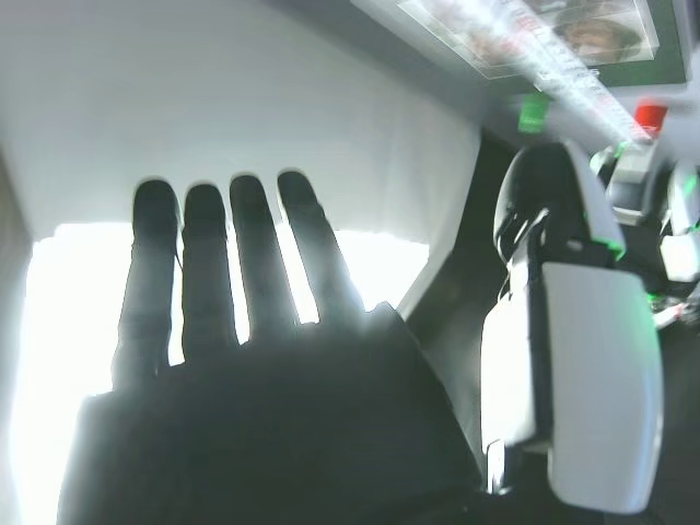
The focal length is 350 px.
I'd like to know how much farther the spot at pixel (371, 176) is than the spot at pixel (100, 238) from where the camera is. Use cm.
=> 16.2
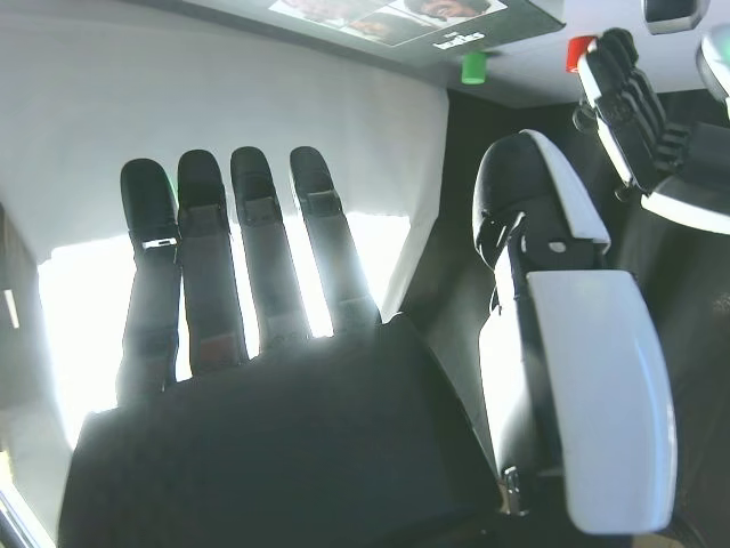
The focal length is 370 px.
I'd like to know how much farther the spot at pixel (416, 283) is than the spot at pixel (171, 150) from where the camera is. Use cm.
=> 38.5
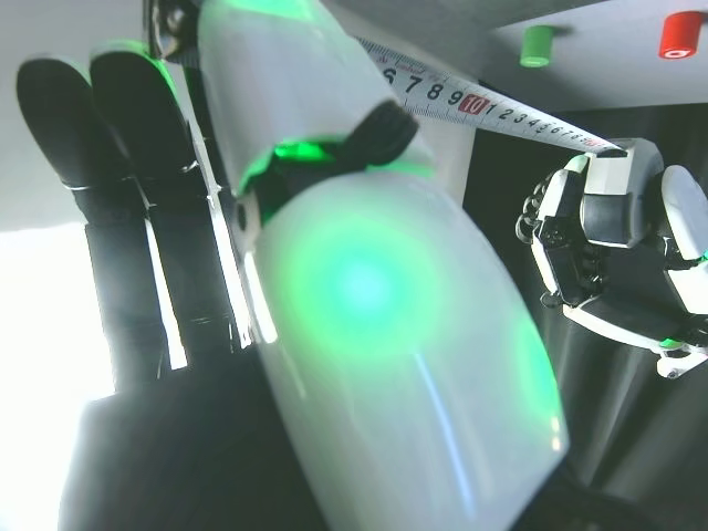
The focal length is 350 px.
I'd like to know how much farther the spot at pixel (590, 101) is than the spot at pixel (687, 70) from where the camera is. Use cm.
=> 15.6
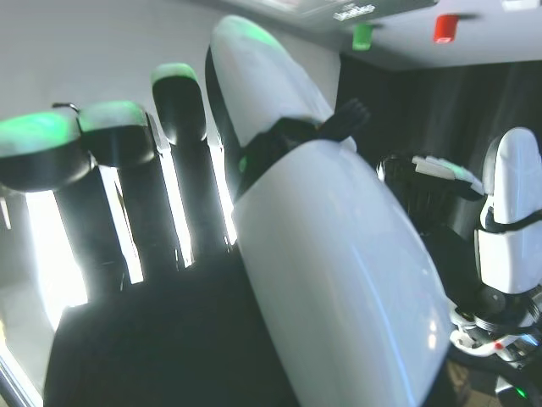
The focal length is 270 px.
I'd like to know how much farther the spot at pixel (340, 55) is than the spot at pixel (48, 99) from where the camera is. Use cm.
=> 25.9
